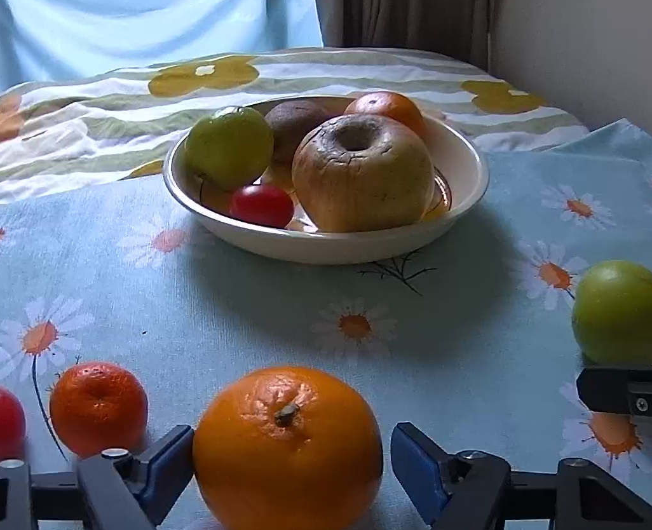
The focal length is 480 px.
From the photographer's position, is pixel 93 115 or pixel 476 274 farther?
pixel 93 115

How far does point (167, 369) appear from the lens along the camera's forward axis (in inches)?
7.69

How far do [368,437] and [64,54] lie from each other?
1.631 meters

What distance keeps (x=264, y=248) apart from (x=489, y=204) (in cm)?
16.4

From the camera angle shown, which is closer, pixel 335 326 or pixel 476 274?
pixel 335 326

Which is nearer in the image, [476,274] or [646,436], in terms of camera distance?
[646,436]

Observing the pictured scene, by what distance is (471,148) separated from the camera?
0.295 m

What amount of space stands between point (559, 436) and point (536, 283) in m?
0.098

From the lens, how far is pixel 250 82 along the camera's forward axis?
3.231 feet

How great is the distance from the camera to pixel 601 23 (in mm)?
877

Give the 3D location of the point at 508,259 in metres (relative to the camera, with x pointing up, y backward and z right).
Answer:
(0.005, -0.261, 0.105)

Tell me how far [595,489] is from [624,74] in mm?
1113

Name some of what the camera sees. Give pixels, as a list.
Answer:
- cream ceramic bowl (467,173)

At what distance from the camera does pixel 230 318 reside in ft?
0.722

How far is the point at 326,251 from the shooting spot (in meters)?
0.222

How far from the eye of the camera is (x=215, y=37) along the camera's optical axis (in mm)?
1400

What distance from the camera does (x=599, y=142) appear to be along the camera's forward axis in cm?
42.8

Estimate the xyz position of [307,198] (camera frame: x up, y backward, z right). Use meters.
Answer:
(0.032, -0.228, -0.009)
